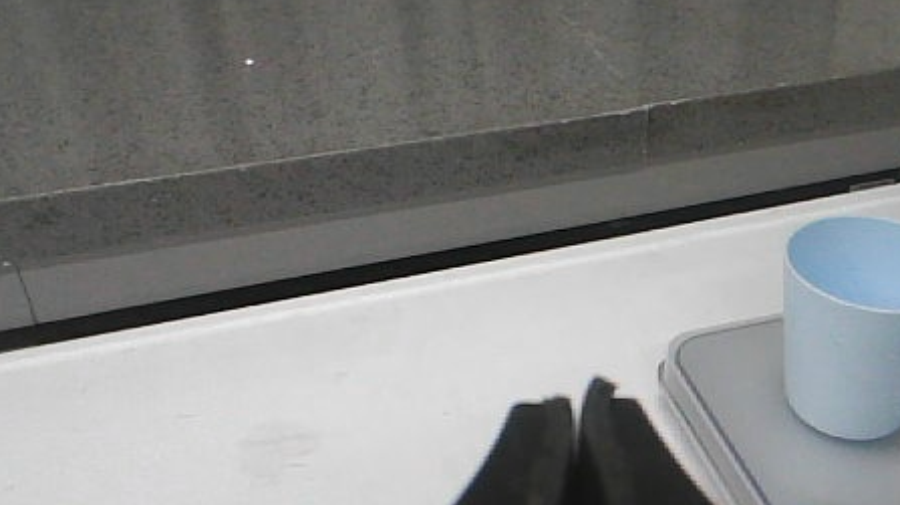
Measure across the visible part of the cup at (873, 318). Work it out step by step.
Actual span ≈ 10.1 cm
Endpoints: (873, 218), (873, 437)
Span in the image = 437 − 218 = 219 px
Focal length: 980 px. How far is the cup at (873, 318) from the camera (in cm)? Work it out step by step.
Depth = focal length × actual span ÷ span in the image = 980 × 10.1 ÷ 219 = 45.2 cm
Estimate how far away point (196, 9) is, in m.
0.780
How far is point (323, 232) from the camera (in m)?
0.604
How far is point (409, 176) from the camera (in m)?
0.591
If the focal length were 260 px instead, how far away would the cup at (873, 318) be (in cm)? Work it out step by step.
Depth = focal length × actual span ÷ span in the image = 260 × 10.1 ÷ 219 = 12.0 cm
